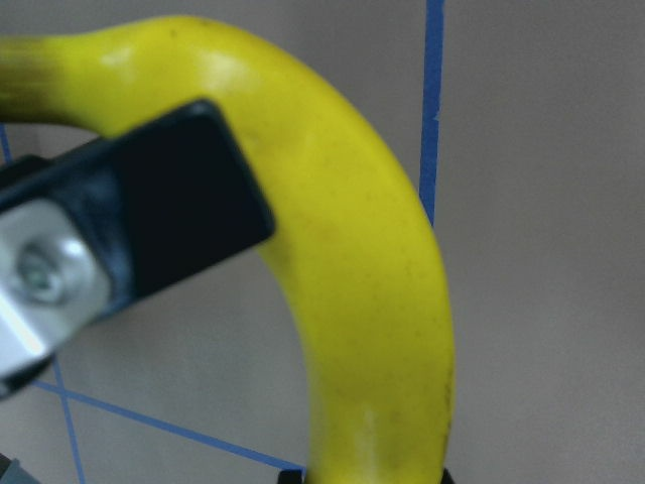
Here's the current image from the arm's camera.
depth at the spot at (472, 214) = 27.9 centimeters
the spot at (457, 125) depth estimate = 26.8 centimeters
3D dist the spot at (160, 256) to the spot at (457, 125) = 22.6 centimeters
